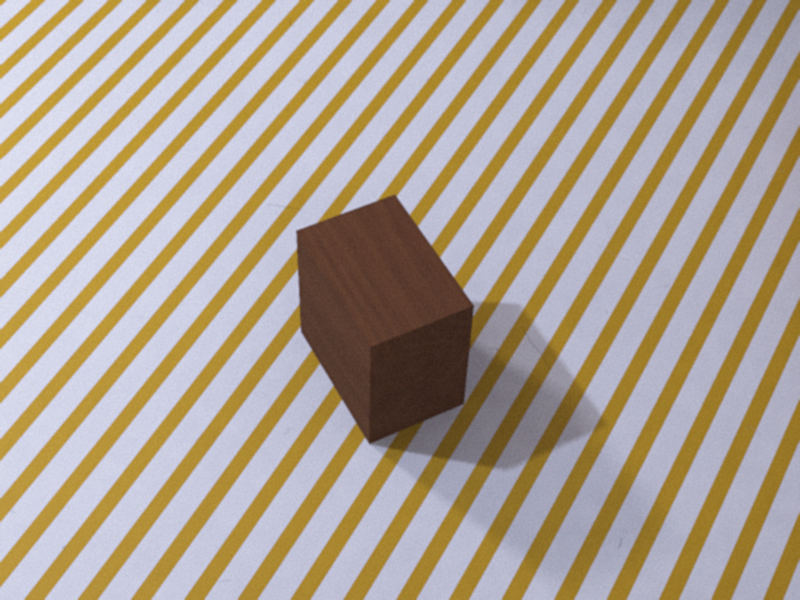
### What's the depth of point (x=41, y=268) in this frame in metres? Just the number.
0.420

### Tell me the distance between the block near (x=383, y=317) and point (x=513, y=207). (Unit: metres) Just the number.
0.096

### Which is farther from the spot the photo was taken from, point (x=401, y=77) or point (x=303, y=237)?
point (x=401, y=77)

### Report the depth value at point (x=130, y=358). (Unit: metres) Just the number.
0.400

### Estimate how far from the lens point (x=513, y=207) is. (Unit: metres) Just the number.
0.439

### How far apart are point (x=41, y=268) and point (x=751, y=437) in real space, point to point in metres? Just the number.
0.205

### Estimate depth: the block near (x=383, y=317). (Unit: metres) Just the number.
0.357

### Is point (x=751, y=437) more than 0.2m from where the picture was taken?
Yes.

